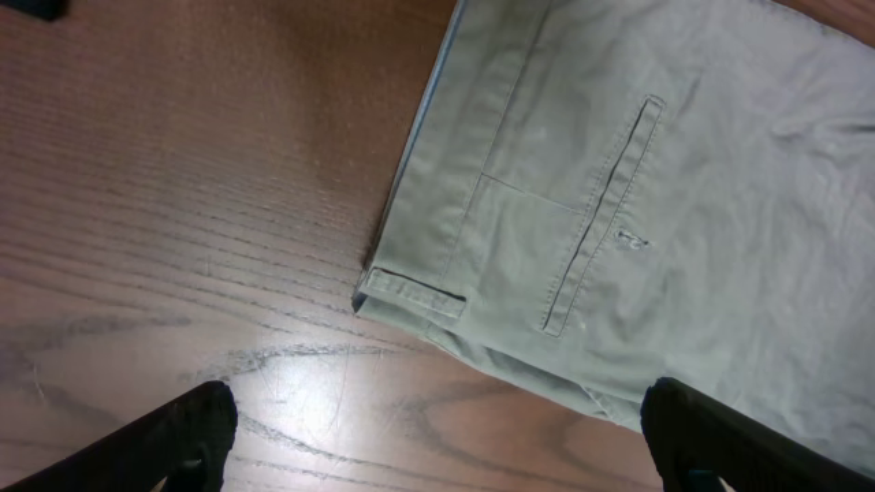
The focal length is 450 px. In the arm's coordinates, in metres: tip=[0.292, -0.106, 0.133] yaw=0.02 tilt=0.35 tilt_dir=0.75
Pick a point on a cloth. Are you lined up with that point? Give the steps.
Cloth: pixel (626, 234)
Going straight down, the gripper lands at: (371, 261)
Offset right in the image ≈ 0.140 m
Offset up in the image ≈ 0.006 m
Image right, in the arm's axes = (cos(yaw), sin(yaw)) = (cos(0.02), sin(0.02)) = (1.000, 0.020)
Image up, in the arm's axes = (-sin(yaw), cos(yaw)) = (-0.020, 1.000)
Move = offset right × image right + offset up × image up = 0.140 × (1.000, 0.020) + 0.006 × (-0.020, 1.000) = (0.140, 0.009) m
Target = tip + move = (0.292, -0.106) + (0.140, 0.009) = (0.432, -0.097) m
Distance to move = √(0.140² + 0.009²) = 0.140 m
Lined up (within 0.02 m)? 0.140 ≥ 0.02, so no
